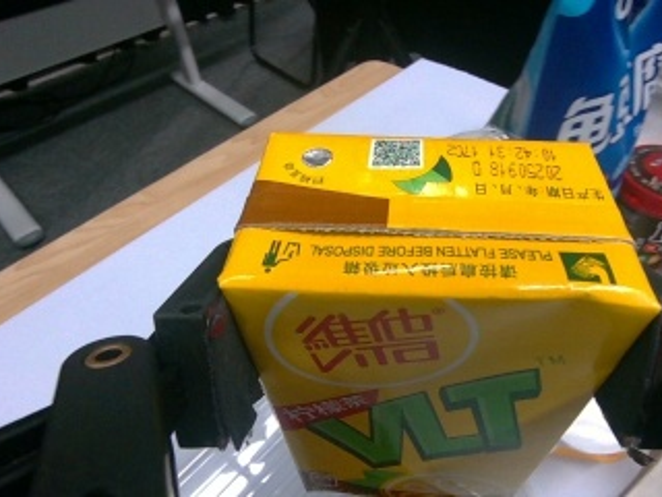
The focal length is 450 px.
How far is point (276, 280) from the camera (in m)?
0.07
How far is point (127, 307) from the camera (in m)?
0.33
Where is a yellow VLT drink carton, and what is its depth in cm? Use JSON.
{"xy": [441, 297], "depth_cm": 6.9}
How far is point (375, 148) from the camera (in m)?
0.09
